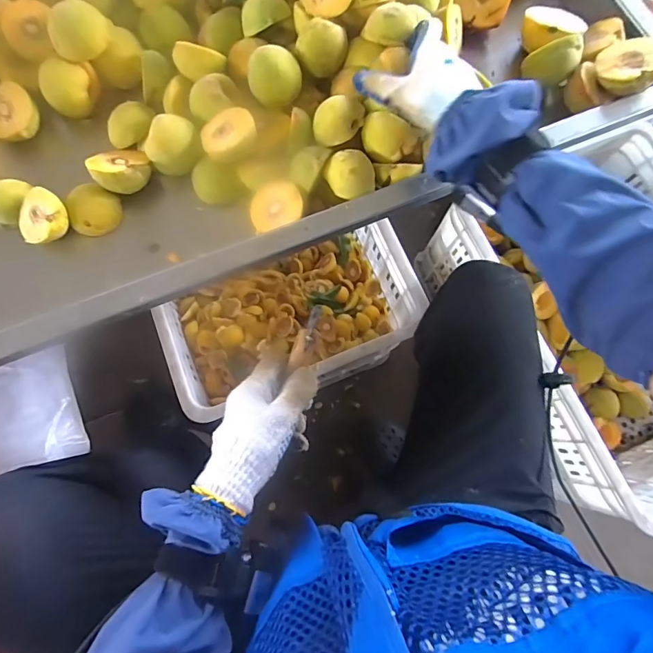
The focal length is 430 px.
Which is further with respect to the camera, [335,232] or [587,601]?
[335,232]

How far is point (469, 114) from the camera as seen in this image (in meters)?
0.354

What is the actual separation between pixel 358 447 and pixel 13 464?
529mm

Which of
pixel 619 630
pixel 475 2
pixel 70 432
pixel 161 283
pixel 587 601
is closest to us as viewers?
pixel 619 630

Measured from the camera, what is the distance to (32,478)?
37.4cm

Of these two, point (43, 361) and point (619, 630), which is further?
point (43, 361)

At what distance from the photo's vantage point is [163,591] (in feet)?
1.023

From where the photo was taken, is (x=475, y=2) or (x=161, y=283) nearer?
(x=161, y=283)

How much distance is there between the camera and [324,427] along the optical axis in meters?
0.818

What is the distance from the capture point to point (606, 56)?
19.34 inches

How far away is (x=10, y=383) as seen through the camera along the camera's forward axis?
0.582 m

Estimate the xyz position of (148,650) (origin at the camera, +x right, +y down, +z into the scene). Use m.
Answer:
(-0.117, 0.212, 0.286)

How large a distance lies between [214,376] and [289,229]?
0.314m

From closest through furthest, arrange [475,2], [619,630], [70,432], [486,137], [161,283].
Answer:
[619,630]
[486,137]
[161,283]
[475,2]
[70,432]

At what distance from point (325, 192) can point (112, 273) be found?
0.248 m

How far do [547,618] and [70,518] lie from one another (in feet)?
1.194

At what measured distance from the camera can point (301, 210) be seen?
1.452 feet

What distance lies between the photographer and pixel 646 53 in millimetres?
480

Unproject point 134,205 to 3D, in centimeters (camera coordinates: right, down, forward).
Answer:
(-23.3, -14.8, 50.4)

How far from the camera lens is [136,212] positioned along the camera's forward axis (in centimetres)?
50.1

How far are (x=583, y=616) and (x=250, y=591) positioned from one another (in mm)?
246

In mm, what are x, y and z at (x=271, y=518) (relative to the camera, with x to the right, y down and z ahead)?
(-98, 335, 761)

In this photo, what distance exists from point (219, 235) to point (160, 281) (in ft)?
0.345
